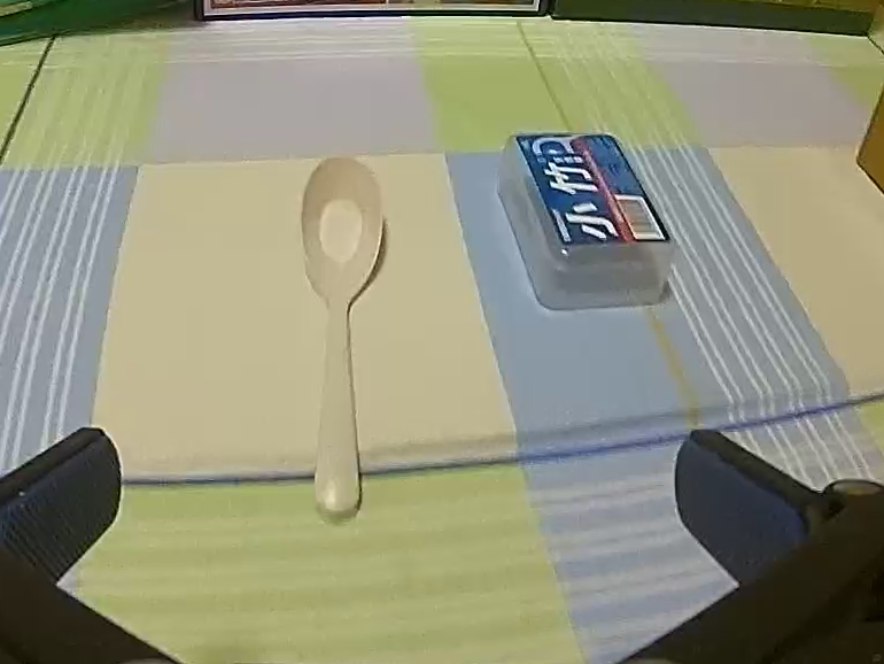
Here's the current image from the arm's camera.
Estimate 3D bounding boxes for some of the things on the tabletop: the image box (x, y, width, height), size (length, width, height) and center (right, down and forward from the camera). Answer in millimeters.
- white spoon: [301, 157, 84, 362]; [150, 33, 19]; [-35, -5, 312] mm

